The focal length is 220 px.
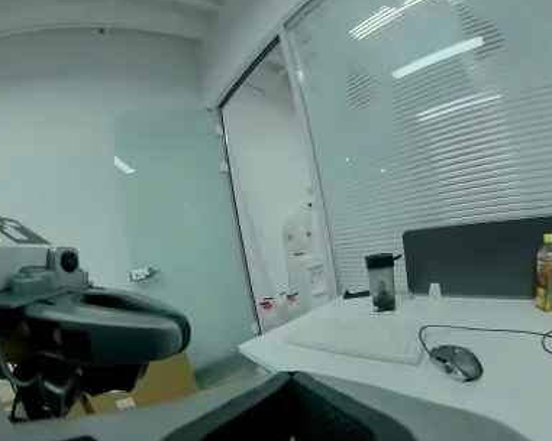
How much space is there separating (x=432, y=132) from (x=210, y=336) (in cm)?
189.3

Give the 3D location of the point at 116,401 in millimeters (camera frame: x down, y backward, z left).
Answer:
(981, -831, 955)

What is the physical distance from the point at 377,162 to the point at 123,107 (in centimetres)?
202.5

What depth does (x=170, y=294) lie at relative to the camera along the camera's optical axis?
1.522 metres

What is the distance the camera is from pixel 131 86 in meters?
1.707

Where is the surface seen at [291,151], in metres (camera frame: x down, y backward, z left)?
(-0.861, -2.697, -0.190)

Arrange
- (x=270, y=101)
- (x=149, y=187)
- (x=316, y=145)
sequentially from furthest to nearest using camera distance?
(x=270, y=101) > (x=149, y=187) > (x=316, y=145)

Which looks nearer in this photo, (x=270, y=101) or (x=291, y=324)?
(x=291, y=324)

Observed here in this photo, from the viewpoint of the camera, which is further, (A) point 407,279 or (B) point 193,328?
(B) point 193,328

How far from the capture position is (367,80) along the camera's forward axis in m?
0.863

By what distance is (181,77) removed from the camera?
1.978 m

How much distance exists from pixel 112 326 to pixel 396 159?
0.944 meters

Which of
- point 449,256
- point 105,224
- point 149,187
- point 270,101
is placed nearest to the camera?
point 449,256

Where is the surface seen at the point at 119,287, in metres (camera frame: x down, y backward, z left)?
(0.439, -1.364, 1.154)

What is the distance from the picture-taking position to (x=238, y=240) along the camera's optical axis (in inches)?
73.16

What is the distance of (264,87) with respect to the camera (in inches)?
105.73

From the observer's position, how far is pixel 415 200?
2.429 ft

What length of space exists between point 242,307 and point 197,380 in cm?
73.0

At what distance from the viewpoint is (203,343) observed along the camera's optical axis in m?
1.527

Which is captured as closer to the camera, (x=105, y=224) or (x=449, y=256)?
(x=449, y=256)

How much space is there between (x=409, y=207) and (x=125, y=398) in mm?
1754

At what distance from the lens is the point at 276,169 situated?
8.279 feet

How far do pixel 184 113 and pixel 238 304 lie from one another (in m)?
1.772
